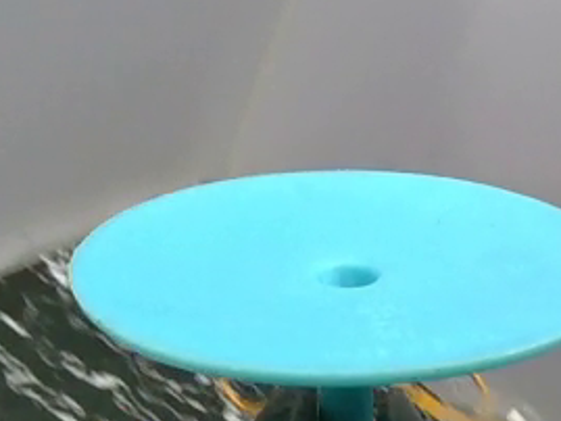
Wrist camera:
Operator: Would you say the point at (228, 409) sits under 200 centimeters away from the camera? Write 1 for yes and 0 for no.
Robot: 1
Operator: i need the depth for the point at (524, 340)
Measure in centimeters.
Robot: approximately 9.0 centimeters
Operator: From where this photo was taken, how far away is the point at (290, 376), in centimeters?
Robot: approximately 8.8 centimeters
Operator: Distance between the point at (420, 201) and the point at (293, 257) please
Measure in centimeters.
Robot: approximately 3.0 centimeters
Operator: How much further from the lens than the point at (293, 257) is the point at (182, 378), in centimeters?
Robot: approximately 72.7 centimeters
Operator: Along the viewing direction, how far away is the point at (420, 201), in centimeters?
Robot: approximately 13.7 centimeters
